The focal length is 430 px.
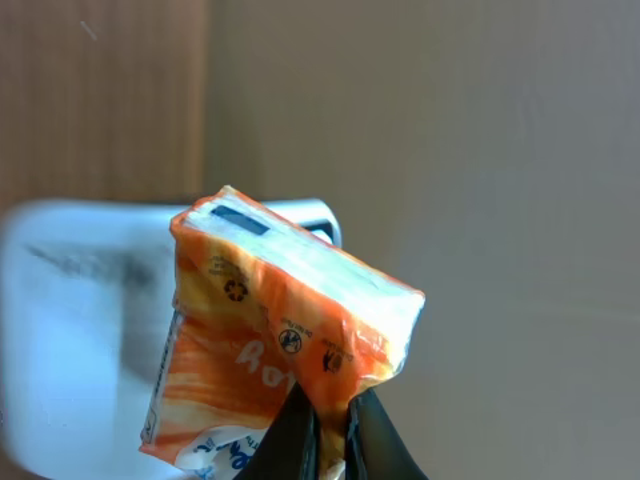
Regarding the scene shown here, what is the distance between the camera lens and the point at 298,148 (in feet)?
0.883

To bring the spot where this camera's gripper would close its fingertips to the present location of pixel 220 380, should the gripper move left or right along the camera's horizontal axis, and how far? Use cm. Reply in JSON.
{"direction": "left", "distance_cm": 2.4}

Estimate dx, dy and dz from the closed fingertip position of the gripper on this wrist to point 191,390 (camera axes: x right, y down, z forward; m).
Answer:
(-0.031, -0.002, 0.000)

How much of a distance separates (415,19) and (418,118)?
5.6 centimetres

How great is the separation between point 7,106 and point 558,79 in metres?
0.262

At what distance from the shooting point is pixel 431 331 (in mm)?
275

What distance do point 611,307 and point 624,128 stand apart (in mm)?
107

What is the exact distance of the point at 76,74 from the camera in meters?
0.155

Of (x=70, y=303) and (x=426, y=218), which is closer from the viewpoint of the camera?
(x=70, y=303)

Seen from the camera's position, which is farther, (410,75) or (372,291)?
(410,75)

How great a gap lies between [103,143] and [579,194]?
0.831 feet

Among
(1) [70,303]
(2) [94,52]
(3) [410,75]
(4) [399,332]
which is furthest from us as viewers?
(3) [410,75]

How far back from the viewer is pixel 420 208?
0.265 metres

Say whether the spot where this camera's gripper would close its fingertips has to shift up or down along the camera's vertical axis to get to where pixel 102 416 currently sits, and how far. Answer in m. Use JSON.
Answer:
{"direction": "down", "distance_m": 0.018}

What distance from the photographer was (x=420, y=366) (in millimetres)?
279

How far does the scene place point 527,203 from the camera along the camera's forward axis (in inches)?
10.09

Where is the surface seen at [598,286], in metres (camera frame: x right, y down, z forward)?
(0.170, 0.028, 0.258)

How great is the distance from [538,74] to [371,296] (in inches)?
8.94

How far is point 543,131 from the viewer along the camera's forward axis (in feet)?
0.817

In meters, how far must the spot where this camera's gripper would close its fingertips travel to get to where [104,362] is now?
0.072

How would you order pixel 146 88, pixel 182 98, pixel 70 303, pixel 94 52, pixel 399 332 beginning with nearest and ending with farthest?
pixel 399 332, pixel 70 303, pixel 94 52, pixel 146 88, pixel 182 98

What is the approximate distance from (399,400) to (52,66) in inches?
10.13

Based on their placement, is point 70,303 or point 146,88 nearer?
point 70,303

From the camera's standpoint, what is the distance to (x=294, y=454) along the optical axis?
6.4 centimetres

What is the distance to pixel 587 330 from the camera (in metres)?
0.262

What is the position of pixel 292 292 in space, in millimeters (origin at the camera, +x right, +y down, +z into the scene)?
(-5, 10, 79)

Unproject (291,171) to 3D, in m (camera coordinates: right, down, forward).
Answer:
(-0.018, -0.043, 0.272)
